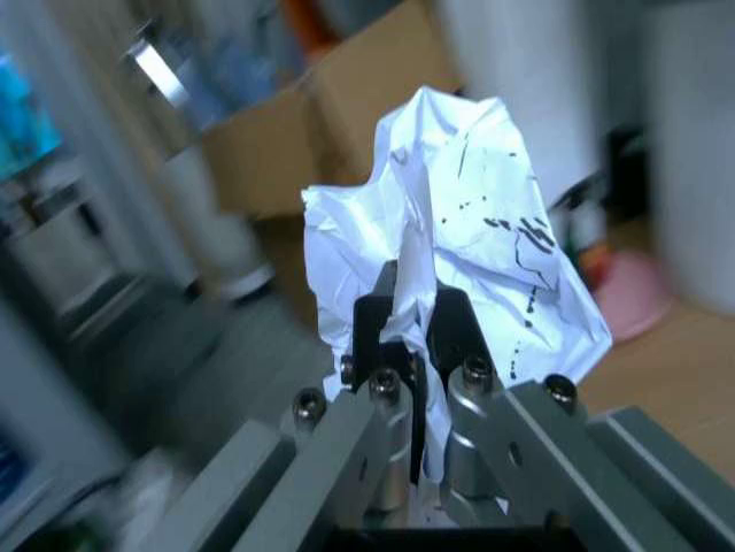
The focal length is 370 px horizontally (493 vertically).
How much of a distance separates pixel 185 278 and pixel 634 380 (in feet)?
5.524

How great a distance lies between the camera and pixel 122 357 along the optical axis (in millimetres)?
1667

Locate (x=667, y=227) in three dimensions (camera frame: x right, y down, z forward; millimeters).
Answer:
(575, -71, 684)

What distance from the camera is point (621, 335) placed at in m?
0.680

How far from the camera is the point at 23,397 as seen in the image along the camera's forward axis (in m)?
0.465

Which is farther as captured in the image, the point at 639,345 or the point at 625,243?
the point at 625,243

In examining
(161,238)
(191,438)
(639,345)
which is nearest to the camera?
(639,345)

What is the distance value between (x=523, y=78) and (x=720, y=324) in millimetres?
474

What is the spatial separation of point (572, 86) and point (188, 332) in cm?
143.1

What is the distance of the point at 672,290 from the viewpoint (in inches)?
28.11

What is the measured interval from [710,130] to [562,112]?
0.225 metres

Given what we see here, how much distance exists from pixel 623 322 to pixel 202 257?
1338 millimetres

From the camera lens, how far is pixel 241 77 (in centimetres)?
110.1

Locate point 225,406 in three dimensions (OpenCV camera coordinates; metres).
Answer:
(-0.406, 0.285, 1.087)

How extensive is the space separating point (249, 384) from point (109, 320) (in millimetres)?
1388

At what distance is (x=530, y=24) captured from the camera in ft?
2.182

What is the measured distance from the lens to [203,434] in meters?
1.043

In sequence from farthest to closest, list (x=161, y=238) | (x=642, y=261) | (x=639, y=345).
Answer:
(x=161, y=238) > (x=642, y=261) > (x=639, y=345)

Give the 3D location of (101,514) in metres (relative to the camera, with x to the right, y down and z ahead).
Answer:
(-0.375, 0.255, 0.523)

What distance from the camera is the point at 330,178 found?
678 millimetres

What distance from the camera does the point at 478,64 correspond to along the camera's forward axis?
2.332 feet

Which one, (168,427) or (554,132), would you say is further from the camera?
(168,427)

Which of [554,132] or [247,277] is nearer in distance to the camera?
[554,132]
